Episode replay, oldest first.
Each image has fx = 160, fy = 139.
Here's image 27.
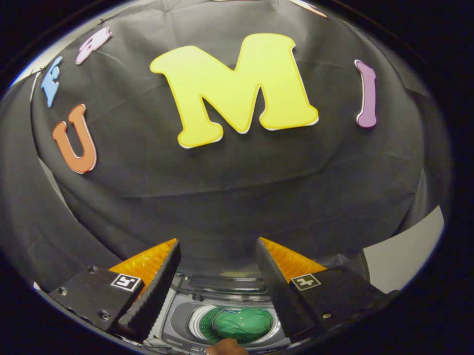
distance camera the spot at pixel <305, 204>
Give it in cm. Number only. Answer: 54.0
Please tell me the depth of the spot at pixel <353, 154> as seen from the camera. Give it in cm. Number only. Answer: 42.5
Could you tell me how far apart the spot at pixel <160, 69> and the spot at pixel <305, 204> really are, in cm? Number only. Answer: 66.3
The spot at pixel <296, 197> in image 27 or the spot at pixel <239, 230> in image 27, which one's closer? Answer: spot at pixel <296, 197> in image 27
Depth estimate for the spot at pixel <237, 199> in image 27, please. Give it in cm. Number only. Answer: 51.5
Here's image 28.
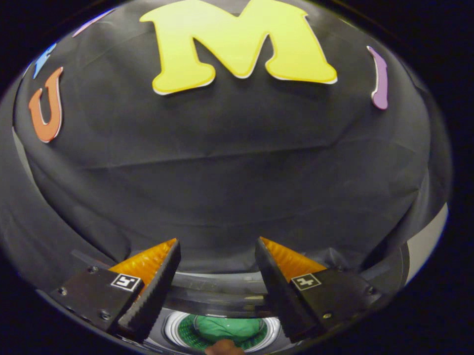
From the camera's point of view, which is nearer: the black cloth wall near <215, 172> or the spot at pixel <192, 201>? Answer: black cloth wall near <215, 172>
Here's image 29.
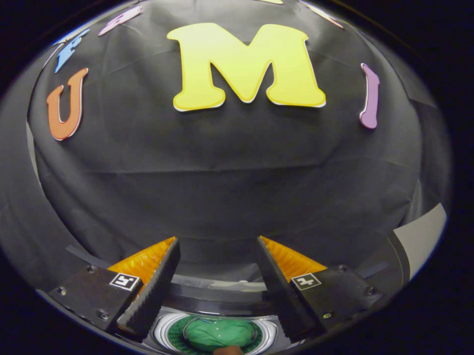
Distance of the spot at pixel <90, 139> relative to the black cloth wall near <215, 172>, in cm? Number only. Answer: 44.9
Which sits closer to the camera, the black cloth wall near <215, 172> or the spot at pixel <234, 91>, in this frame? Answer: spot at pixel <234, 91>
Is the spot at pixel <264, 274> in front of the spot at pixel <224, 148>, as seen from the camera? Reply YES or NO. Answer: YES
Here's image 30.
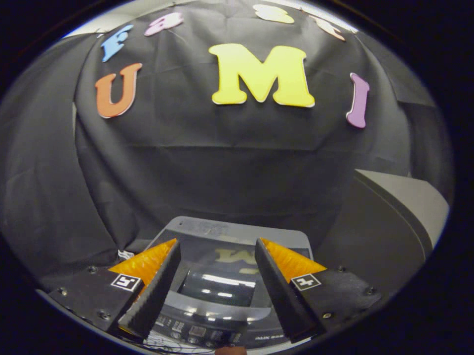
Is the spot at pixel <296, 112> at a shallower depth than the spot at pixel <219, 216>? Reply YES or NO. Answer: YES
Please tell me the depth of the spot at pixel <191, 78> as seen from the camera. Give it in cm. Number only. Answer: 46.8
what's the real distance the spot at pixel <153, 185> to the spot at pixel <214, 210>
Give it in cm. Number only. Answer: 32.1
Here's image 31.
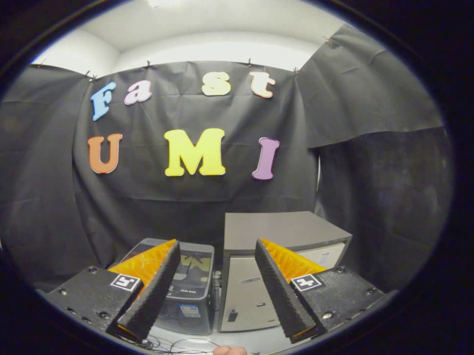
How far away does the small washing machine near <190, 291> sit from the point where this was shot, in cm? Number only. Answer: 38.3
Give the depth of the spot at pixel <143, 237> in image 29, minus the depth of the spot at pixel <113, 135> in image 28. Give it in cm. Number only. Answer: 27.3
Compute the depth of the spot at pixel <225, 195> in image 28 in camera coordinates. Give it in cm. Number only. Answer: 44.8
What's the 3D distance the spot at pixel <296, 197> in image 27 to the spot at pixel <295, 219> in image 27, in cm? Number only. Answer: 12.9
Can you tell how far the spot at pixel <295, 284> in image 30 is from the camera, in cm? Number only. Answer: 6.5
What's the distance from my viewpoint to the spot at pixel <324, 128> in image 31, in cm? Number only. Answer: 80.0
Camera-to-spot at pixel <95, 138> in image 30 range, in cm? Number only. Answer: 58.4
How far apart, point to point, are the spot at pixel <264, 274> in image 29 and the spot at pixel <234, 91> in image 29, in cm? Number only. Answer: 37.6
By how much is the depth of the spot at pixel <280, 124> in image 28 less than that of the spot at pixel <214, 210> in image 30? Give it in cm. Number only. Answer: 39.6
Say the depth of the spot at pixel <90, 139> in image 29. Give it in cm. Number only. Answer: 33.9
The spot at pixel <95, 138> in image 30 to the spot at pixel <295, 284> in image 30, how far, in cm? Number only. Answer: 100.9
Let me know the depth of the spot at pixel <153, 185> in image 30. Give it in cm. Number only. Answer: 68.2
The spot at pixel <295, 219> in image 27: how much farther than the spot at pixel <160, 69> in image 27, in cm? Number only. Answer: 30.7
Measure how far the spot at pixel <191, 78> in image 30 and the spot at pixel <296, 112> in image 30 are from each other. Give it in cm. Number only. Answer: 41.5
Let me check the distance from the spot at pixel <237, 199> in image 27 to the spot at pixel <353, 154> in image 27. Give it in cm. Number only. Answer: 44.7
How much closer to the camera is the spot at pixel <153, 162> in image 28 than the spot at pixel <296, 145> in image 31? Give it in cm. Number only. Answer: 61.2
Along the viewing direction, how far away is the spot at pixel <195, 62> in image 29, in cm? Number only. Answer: 26.3
